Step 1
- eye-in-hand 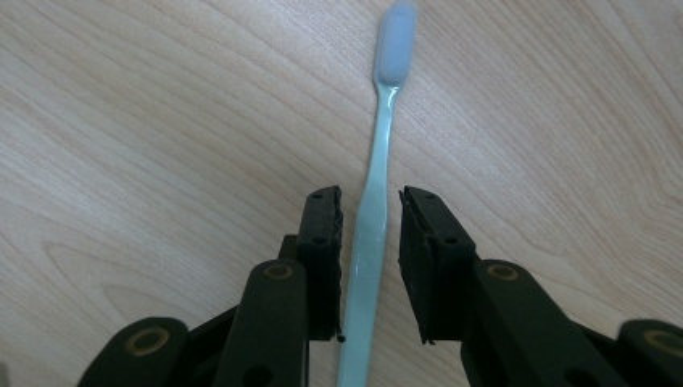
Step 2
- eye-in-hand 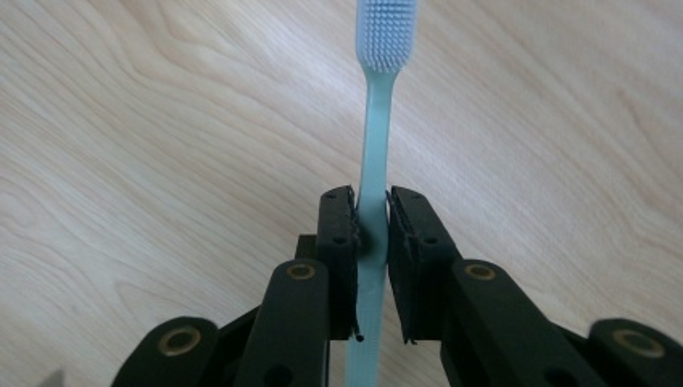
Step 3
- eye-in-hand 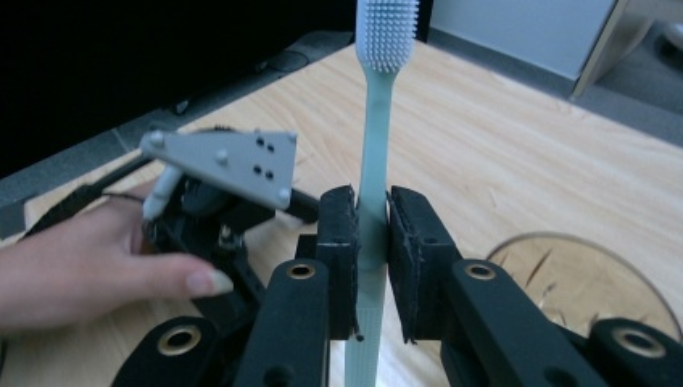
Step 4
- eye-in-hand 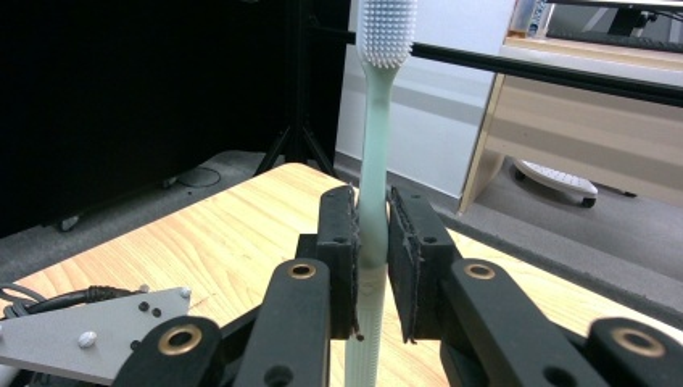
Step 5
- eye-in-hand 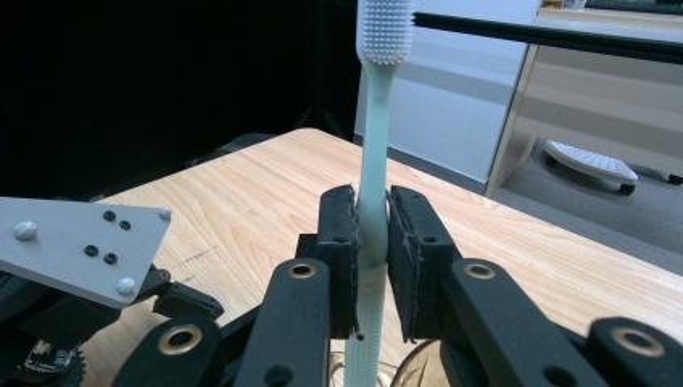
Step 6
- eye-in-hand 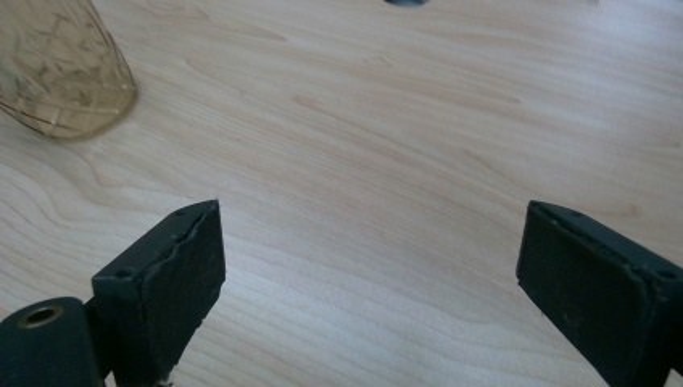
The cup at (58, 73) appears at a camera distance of 18.1 centimeters.
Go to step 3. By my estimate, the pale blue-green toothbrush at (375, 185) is 9.8 centimeters from the camera.
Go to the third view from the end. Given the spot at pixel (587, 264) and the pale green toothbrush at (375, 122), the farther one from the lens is the spot at pixel (587, 264).
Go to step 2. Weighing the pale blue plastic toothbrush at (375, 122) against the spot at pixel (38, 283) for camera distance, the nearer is the pale blue plastic toothbrush at (375, 122).
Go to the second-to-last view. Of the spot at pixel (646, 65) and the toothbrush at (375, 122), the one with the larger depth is the spot at pixel (646, 65).
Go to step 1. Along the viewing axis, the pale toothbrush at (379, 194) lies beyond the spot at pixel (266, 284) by 7.4 centimeters.
